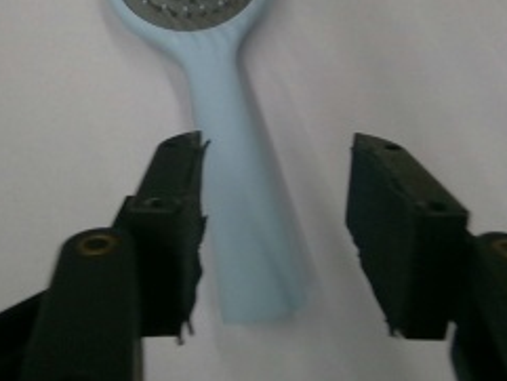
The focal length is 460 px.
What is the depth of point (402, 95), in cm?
19.7
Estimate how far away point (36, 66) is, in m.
0.198
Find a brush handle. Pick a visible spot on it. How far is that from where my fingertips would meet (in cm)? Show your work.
Where the fingertips would meet: at (267, 161), depth ~ 11.2 cm
Brush handle: at (259, 266), depth ~ 17.3 cm
Ahead = object depth - fingertip depth = 17.3 - 11.2 = 6.1 cm
Right of the fingertips ~ 0.2 cm
Down from the fingertips ~ 4.3 cm
Straight-line distance = sqrt(ahead**2 + right**2 + down**2) = sqrt(6.1**2 + 0.2**2 + 4.3**2) = 7.5 cm
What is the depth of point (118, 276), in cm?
6.2
